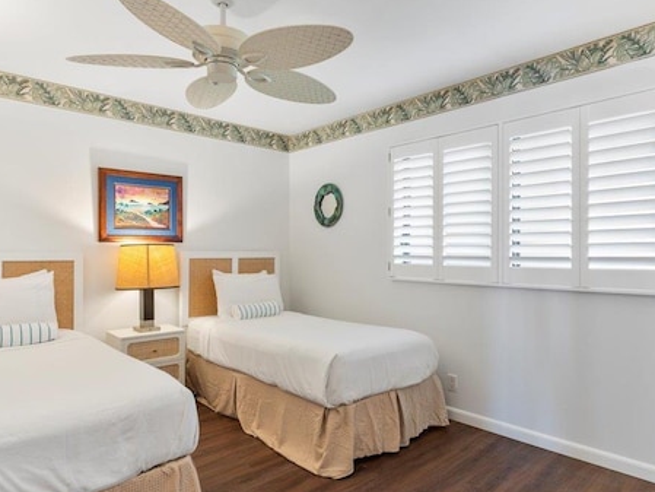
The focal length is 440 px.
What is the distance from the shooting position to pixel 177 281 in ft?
12.1

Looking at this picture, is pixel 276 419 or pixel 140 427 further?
pixel 276 419

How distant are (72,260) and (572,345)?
3674mm

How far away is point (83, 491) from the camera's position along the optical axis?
165 cm

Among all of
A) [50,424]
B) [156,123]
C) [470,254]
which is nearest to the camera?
[50,424]

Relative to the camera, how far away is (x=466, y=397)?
3297mm

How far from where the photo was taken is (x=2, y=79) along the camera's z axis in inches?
126

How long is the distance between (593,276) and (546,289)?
0.30 metres

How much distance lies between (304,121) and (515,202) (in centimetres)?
227

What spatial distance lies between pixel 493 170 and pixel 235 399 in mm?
2583

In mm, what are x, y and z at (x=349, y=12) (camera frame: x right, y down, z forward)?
(116, -1234, 2329)

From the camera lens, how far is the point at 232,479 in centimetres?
249

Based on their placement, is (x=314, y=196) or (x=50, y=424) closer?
(x=50, y=424)

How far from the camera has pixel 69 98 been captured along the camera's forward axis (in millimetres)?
3482

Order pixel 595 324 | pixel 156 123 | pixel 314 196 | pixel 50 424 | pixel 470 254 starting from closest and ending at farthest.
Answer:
pixel 50 424
pixel 595 324
pixel 470 254
pixel 156 123
pixel 314 196

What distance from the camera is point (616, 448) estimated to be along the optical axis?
2582mm

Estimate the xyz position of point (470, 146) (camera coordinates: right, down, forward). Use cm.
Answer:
(107, -74, 326)

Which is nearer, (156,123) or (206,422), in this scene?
(206,422)

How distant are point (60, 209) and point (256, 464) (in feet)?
8.04

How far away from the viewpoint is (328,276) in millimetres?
4471

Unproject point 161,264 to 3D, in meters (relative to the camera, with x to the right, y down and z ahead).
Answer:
(-1.37, 0.16, 3.60)

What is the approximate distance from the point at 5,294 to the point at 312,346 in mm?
2040

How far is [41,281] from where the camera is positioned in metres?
3.08
